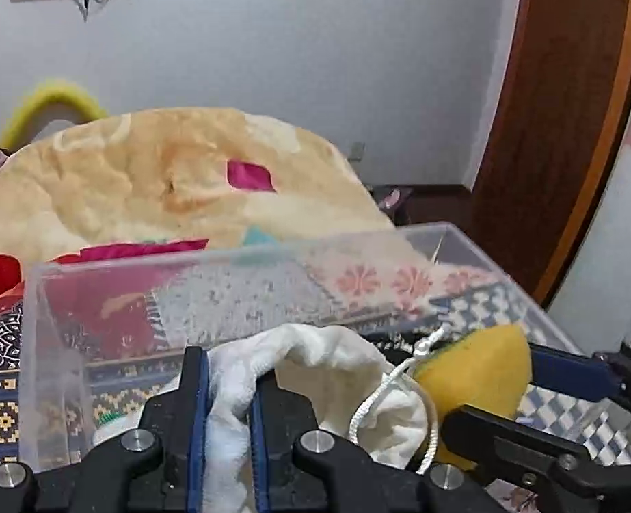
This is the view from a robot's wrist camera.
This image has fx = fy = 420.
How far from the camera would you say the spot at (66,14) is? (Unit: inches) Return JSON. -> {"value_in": 40.1}
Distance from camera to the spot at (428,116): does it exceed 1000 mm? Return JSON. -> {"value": true}
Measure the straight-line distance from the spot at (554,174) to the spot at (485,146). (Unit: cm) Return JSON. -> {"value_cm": 52.4}
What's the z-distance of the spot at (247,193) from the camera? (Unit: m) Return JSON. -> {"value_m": 0.647}
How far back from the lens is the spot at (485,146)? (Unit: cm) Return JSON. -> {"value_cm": 227.1}
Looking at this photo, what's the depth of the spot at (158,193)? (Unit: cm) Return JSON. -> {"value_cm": 63.5}
